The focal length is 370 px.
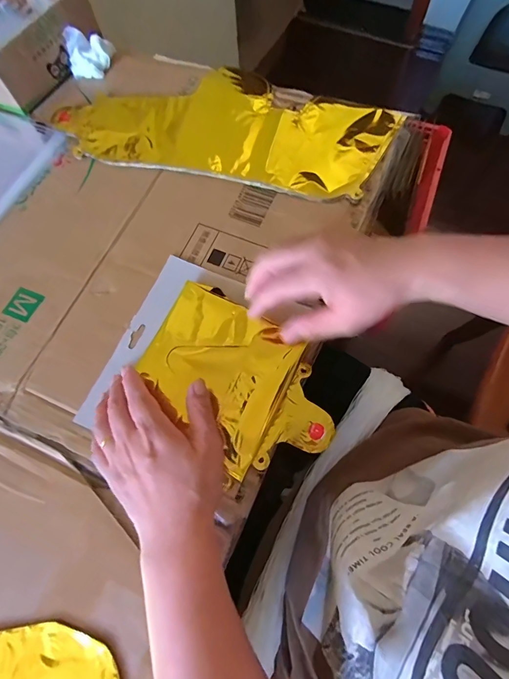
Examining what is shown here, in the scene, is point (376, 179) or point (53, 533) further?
point (376, 179)

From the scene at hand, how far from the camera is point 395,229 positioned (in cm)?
83.9

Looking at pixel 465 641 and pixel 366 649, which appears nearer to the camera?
pixel 465 641

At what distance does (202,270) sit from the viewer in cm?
40.2

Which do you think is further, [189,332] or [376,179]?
[376,179]

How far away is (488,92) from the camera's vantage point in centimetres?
157.9

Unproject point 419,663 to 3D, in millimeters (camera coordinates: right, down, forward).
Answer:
(78, 153, 178)

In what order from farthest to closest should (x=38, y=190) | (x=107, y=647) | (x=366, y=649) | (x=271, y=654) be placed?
(x=38, y=190), (x=271, y=654), (x=107, y=647), (x=366, y=649)

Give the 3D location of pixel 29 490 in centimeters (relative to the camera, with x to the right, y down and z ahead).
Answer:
(-19.5, 13.1, 32.4)

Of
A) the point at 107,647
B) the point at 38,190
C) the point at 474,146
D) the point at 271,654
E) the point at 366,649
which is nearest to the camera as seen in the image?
the point at 366,649

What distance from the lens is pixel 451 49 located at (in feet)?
4.767

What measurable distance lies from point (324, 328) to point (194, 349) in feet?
0.411

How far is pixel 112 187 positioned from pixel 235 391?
0.965 feet

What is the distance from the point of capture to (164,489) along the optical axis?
26.7 cm

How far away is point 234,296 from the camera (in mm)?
389

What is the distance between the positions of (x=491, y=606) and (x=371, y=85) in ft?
6.425

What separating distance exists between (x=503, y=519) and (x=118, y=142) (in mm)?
528

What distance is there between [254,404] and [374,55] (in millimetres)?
1811

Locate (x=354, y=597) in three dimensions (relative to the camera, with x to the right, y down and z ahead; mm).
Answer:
(65, 169, 246)

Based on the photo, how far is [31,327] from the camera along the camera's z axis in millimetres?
385

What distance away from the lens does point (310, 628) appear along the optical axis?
0.319m

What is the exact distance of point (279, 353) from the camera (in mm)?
350

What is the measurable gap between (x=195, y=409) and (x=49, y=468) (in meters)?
0.150
